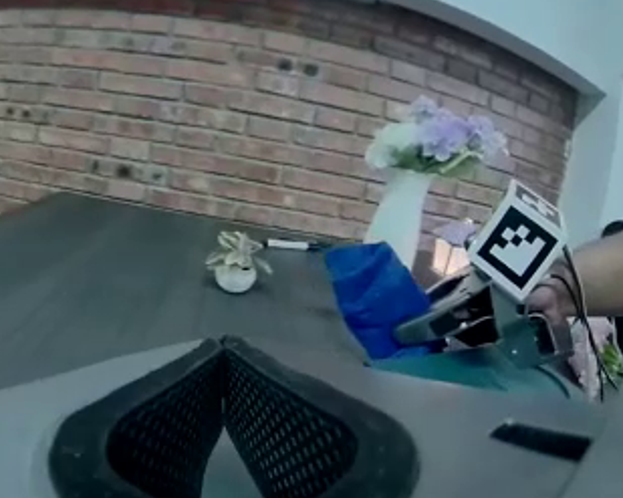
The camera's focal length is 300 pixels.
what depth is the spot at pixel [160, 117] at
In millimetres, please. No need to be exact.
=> 664 millimeters.
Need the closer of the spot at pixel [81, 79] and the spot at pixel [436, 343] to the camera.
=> The spot at pixel [436, 343].
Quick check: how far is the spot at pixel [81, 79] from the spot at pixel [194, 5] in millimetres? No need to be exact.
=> 373 millimeters.
